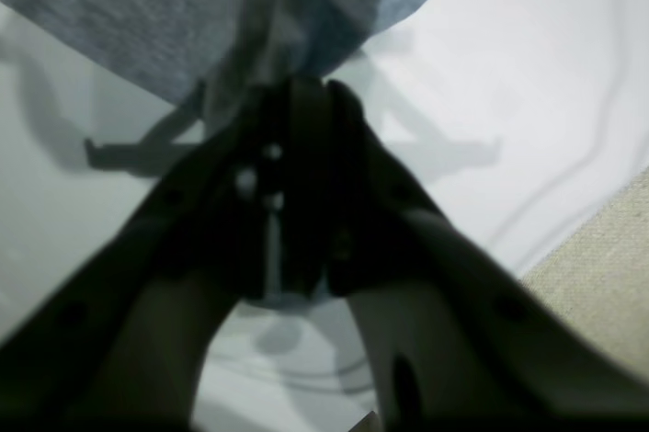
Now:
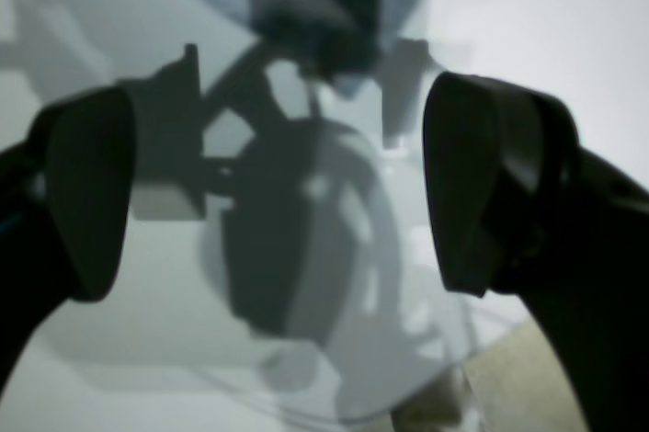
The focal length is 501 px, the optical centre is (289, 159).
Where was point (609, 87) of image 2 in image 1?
[565, 55]
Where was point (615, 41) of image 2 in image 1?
[564, 14]
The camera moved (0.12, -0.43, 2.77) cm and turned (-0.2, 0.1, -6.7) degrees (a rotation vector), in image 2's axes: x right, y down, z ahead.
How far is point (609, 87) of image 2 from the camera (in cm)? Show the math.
Same point in image 1: (565, 55)
Lens distortion: small
With the camera's turn undone = (565, 55) rotated by (0.2, -0.1, 6.7) degrees = (574, 86)
Disparity in x = 574 − 609 = -35 px
Pixels from centre = 574 − 289 = 285 px
Depth = (focal length × move right − pixels from centre × move ahead) / disparity = (501 × 0.12 − 285 × 2.77) / (-35) = (60.12 − 789.45) / (-35) = -729.33 / (-35) = 20.8 cm
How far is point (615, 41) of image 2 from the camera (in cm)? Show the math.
Same point in image 1: (564, 14)
Lens distortion: small
With the camera's turn undone = (564, 14) rotated by (0.2, -0.1, 6.7) degrees = (578, 45)
Disparity in x = 578 − 615 = -37 px
Pixels from centre = 578 − 289 = 289 px
Depth = (focal length × move right − pixels from centre × move ahead) / disparity = (501 × 0.12 − 289 × 2.77) / (-37) = (60.12 − 800.53) / (-37) = -740.41 / (-37) = 20.0 cm
